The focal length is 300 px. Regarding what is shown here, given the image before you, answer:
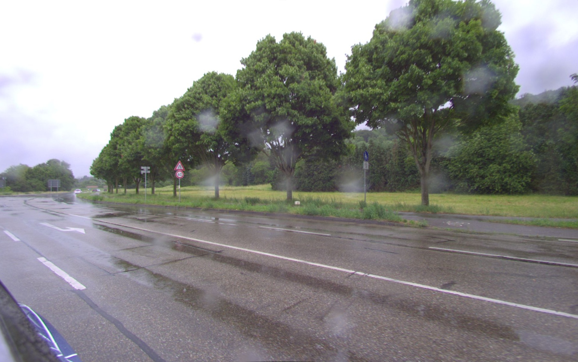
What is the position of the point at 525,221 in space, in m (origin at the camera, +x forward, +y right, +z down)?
(10.90, 8.76, 1.47)

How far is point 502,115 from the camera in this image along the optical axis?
14553 millimetres

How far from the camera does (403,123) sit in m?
14.3

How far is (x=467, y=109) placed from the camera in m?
14.1

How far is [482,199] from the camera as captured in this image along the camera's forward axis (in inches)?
1200

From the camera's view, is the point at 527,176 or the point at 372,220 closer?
the point at 372,220

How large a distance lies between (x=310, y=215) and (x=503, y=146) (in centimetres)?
3644

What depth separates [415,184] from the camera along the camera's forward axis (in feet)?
145

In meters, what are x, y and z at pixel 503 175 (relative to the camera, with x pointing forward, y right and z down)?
(35.09, 25.55, -0.50)

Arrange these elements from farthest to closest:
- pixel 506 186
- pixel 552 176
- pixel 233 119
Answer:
pixel 506 186 > pixel 552 176 > pixel 233 119

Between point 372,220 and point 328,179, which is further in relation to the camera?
point 328,179

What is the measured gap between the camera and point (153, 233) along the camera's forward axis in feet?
31.7

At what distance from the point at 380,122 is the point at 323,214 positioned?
741 centimetres

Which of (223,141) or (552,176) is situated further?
(552,176)

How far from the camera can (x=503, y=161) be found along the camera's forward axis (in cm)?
3641

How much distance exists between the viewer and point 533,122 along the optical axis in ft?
121

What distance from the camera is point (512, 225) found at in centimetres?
1074

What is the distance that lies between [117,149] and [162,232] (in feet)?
146

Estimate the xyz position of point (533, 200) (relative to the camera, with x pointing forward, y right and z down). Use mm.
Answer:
(27339, 22699, 1820)

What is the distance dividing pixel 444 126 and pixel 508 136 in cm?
2730

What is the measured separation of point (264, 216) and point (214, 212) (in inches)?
174

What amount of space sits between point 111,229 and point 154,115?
25.8 metres

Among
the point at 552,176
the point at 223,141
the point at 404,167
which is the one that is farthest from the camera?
the point at 404,167
